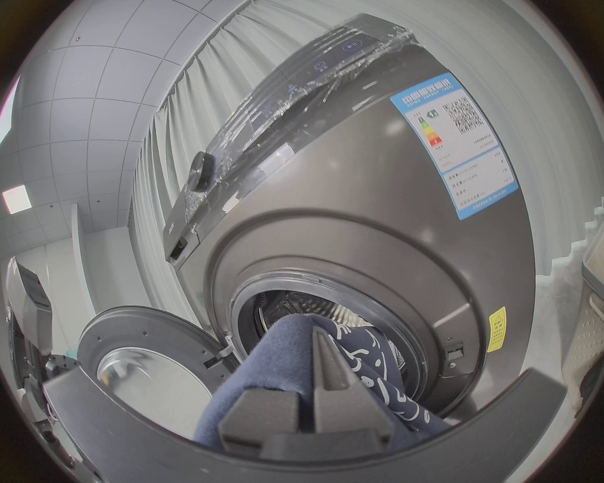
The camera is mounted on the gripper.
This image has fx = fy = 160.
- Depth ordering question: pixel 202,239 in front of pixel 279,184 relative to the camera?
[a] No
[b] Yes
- [a]
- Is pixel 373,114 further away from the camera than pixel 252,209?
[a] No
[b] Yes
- [a]
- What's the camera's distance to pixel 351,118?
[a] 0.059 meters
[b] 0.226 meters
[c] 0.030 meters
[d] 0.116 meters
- [d]
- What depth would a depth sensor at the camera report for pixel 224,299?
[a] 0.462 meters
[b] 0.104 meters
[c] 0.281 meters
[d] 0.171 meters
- [c]
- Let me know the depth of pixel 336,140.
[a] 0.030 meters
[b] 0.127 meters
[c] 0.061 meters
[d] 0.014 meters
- [b]
